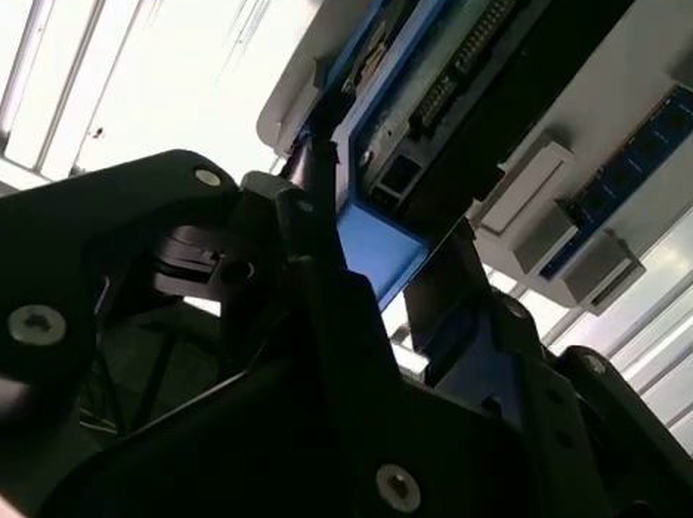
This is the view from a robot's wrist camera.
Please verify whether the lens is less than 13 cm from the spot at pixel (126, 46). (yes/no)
No

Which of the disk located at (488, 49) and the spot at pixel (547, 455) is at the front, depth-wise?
The spot at pixel (547, 455) sits closer.

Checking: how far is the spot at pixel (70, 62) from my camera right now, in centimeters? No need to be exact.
26 cm.

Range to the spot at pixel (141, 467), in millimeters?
Around 64 mm.

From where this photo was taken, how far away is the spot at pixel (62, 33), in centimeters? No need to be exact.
Its depth is about 26 cm.

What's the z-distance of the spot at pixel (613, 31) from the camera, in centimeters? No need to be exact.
I'd estimate 25 cm.

